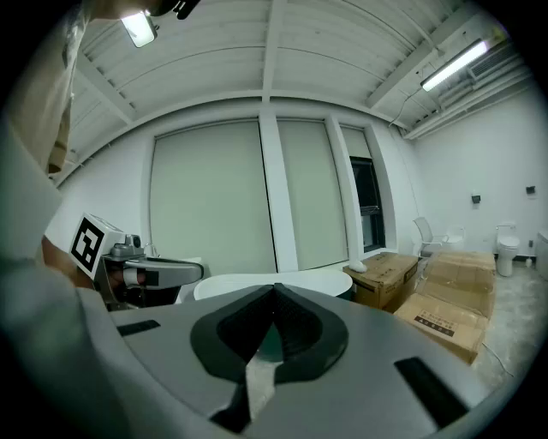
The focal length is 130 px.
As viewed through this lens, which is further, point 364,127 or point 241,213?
point 364,127

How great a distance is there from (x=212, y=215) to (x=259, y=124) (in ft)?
4.386

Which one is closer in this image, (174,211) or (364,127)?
(174,211)

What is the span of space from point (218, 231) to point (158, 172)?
115.1cm

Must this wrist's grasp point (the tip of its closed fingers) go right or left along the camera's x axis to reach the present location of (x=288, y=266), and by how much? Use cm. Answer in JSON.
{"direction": "right", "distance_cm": 14.3}

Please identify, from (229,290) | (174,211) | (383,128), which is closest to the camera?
(229,290)

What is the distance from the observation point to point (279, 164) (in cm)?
137.9

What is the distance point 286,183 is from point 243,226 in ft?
2.208

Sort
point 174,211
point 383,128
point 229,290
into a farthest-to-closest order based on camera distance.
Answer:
point 383,128 → point 174,211 → point 229,290

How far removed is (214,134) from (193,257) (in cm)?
156.9

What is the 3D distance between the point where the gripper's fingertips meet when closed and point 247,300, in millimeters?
29

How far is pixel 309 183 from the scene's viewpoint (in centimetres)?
158.3

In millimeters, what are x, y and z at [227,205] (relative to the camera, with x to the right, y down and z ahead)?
(-547, -167, 1419)

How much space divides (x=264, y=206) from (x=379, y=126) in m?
2.518

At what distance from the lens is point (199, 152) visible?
139.1 cm

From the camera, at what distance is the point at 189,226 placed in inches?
52.79

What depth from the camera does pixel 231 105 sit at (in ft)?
4.226

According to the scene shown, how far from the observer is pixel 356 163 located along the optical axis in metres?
1.774

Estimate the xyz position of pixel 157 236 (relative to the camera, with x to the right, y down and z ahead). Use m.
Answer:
(-1.454, 0.199, 1.263)

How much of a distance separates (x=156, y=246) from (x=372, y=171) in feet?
11.022

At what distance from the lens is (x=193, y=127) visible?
4.490 ft

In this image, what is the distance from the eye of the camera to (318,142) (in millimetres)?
1630

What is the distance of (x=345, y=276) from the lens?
1.040m

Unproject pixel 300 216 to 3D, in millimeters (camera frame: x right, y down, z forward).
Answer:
(309, -42, 1549)

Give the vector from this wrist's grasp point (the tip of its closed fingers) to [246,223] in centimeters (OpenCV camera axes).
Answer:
(-32.3, -1.5, 133.5)

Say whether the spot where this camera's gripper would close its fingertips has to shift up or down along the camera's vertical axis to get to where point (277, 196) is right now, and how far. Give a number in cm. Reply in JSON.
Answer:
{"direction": "up", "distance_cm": 29.9}
